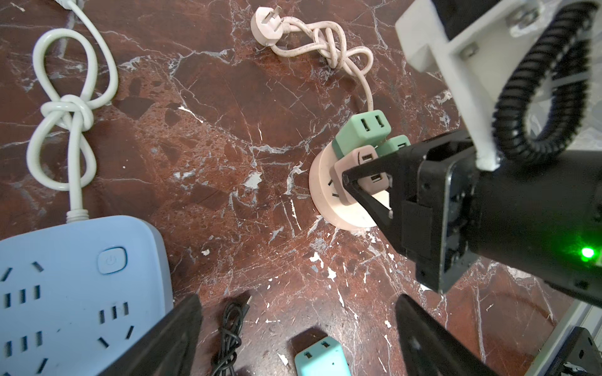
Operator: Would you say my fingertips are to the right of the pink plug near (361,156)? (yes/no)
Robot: no
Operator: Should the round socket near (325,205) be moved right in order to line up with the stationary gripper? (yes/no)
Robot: no
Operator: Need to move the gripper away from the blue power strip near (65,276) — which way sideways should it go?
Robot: right
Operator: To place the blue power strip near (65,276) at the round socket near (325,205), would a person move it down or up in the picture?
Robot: up
